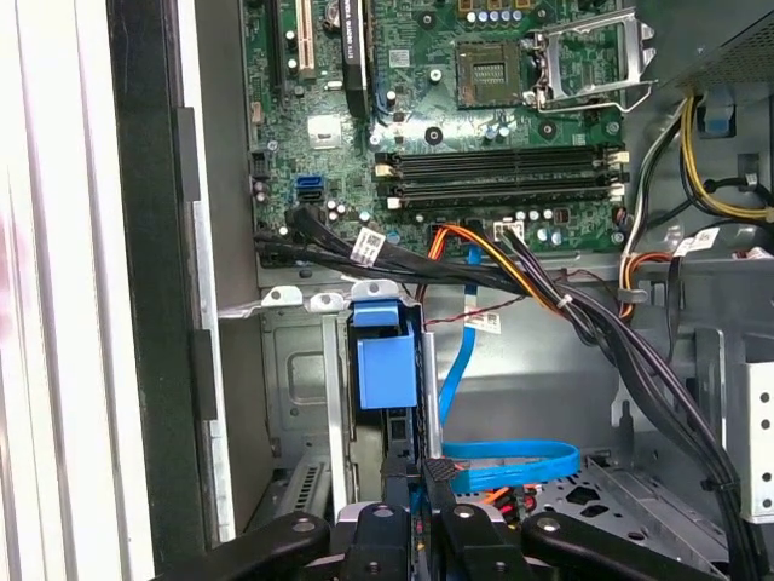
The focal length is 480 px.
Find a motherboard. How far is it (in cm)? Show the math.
Position in the image: (396, 120)
Opposite edges: (250, 126), (622, 126)
Apparent size = 622 − 250 = 372 px
Real size ≈ 24.4 cm
Depth = focal length × real size ÷ apparent size = 480 × 24.4 ÷ 372 = 31.5 cm
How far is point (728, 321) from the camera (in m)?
0.231
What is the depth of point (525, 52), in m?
0.314
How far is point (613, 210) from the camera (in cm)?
31.6
